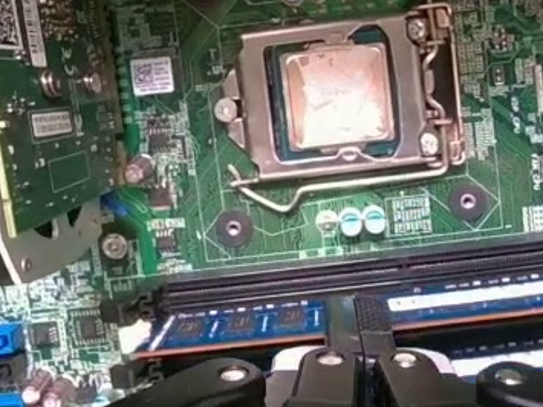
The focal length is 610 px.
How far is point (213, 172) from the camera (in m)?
0.19
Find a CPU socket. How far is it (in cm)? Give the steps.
Position in the image: (351, 100)
Edge pixels: (226, 128), (459, 90)
Apparent size = sqrt((459 - 226)^2 + (128 - 90)^2) = 236 px
Real size ≈ 7.4 cm
Depth = focal length * real size / apparent size = 610 * 7.4 / 236 = 19.1 cm
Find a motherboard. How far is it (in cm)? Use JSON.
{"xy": [282, 8], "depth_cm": 18.8}
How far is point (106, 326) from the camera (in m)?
0.20
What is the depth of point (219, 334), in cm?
17.5
